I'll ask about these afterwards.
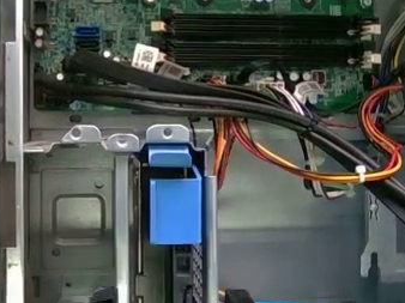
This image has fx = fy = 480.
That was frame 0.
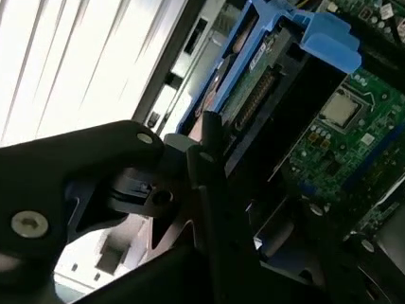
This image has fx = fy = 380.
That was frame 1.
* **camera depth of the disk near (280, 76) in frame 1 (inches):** 5.0
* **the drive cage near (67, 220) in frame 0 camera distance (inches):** 13.1
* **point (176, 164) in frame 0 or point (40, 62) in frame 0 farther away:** point (40, 62) in frame 0
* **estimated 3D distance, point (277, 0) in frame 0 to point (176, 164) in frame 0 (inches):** 7.9
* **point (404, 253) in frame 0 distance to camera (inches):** 12.6
